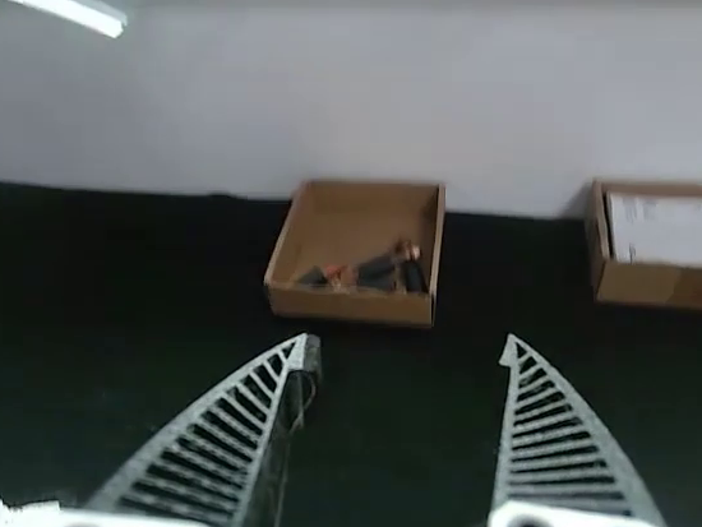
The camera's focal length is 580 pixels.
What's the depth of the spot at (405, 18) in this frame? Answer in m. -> 0.510m or so.
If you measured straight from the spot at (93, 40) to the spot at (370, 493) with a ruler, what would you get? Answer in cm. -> ~50.9cm
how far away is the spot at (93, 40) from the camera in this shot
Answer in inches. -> The camera is 23.2in from the spot at (93, 40).
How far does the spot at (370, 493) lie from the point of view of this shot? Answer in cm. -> Maybe 42.4cm.
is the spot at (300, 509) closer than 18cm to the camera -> no
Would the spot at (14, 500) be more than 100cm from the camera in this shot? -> no
